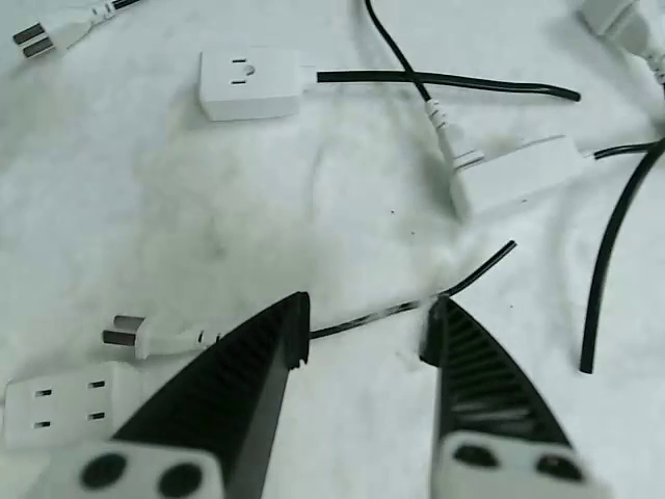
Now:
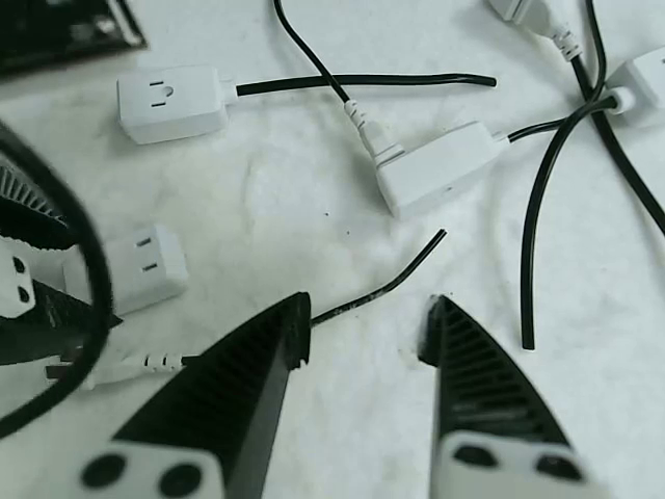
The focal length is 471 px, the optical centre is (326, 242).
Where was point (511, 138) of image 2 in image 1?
[597, 156]
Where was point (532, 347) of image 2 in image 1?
[590, 371]
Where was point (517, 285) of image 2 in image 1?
[582, 307]
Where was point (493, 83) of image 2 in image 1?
[576, 98]
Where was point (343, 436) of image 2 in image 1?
[388, 435]
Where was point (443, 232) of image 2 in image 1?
[513, 243]
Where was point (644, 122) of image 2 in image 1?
out of view
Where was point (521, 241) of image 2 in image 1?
[593, 263]
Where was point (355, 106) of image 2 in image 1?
[437, 106]
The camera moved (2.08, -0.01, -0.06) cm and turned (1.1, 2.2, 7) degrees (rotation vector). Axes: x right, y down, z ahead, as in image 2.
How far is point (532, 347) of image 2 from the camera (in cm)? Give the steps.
Same point in image 1: (590, 371)
Lens distortion: small
With the camera's turn undone = (590, 371) rotated by (-1.1, -2.2, -7) degrees = (582, 346)
Disparity in x = 582 − 532 = 50 px
Pixels from centre = 582 − 326 = 256 px
Depth = (focal length × move right − pixels from centre × move ahead) / disparity = (471 × 2.08 − 256 × (-0.06)) / 50 = (979.68 − (-15.36)) / 50 = 995.04 / 50 = 19.9 cm
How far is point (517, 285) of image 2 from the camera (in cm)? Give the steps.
Same point in image 1: (582, 307)
Lens distortion: small
With the camera's turn undone = (582, 307) rotated by (-1.1, -2.2, -7) degrees = (566, 285)
Disparity in x = 566 − 517 = 49 px
Pixels from centre = 566 − 326 = 240 px
Depth = (focal length × move right − pixels from centre × move ahead) / disparity = (471 × 2.08 − 240 × (-0.06)) / 49 = (979.68 − (-14.4)) / 49 = 994.08 / 49 = 20.3 cm
